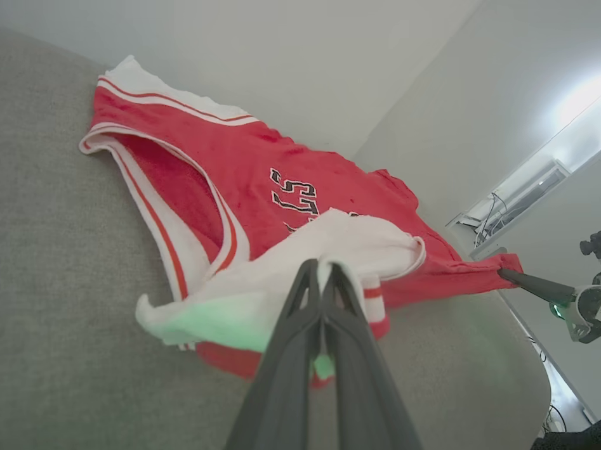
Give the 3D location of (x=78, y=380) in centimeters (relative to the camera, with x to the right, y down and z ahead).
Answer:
(-9.6, 6.8, 14.2)

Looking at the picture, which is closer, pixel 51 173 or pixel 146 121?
pixel 51 173

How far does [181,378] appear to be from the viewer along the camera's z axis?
16.5 cm

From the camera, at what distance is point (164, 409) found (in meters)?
0.154

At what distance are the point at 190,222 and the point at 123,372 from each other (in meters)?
0.099

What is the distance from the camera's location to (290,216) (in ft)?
0.975

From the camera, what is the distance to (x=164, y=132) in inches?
10.75

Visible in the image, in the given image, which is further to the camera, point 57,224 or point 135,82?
point 135,82

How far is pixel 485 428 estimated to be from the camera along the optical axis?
0.282 metres

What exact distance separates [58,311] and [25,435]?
0.165ft

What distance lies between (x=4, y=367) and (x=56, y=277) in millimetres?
44

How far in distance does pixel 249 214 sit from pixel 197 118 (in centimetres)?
13.0

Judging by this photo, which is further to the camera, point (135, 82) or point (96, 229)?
point (135, 82)

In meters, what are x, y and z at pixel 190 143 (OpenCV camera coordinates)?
(-0.096, -0.072, 0.284)

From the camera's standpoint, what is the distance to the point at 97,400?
142mm

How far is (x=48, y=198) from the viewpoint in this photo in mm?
185

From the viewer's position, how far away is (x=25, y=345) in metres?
0.139
